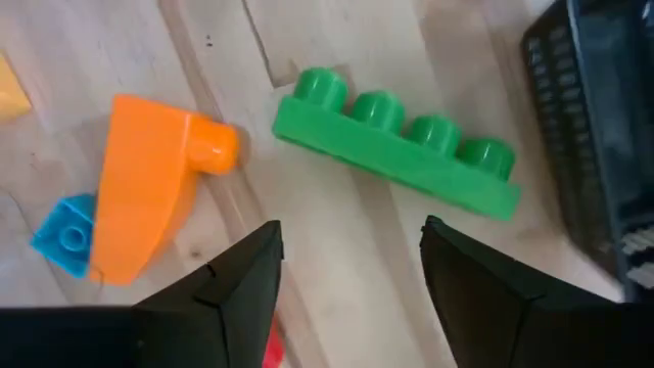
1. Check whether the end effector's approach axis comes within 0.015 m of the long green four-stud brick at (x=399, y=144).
no
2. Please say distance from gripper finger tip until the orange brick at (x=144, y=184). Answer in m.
0.113 m
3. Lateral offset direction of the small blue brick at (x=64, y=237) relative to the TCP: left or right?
left
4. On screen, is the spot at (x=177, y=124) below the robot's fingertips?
no
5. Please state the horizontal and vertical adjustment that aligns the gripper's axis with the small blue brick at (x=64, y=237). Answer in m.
left 0.148 m / down 0.034 m
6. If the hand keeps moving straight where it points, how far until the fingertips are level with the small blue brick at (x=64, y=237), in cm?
5.6 cm
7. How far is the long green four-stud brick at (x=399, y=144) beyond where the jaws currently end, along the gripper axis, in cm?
5.9 cm
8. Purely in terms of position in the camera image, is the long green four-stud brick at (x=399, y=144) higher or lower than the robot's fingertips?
higher
